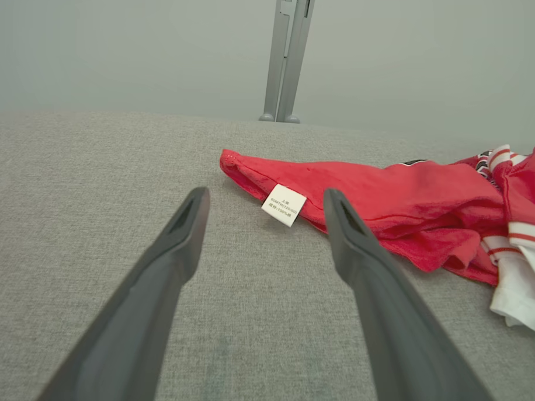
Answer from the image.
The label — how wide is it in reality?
2.5 centimeters
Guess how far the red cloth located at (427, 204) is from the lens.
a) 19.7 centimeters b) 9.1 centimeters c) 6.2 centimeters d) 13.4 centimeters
a
